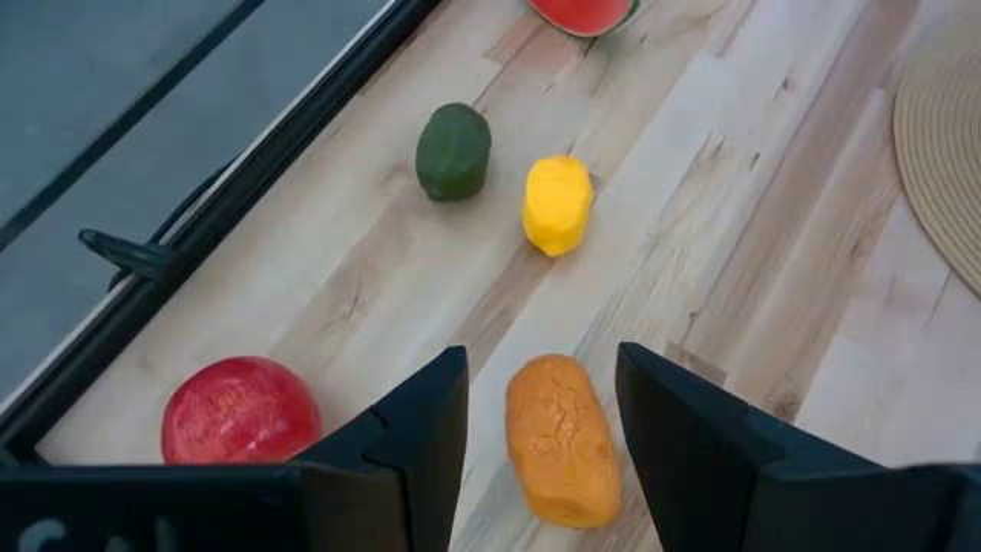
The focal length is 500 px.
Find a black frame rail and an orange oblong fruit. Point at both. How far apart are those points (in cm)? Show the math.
Black frame rail: at (59, 384), depth ~ 33.5 cm
Orange oblong fruit: at (560, 439), depth ~ 25.5 cm
Gap in the image plane ~ 33.1 cm
Depth gap = 33.5 - 25.5 = 8.0 cm
Distance = sqrt(gap in the image plane**2 + depth gap**2) = sqrt(33.1**2 + 8.0**2) = 34.1 cm
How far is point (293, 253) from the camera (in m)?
0.372
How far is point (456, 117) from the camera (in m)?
0.349
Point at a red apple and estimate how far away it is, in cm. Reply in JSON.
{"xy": [239, 414], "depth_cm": 25.8}
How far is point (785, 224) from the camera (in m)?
0.342
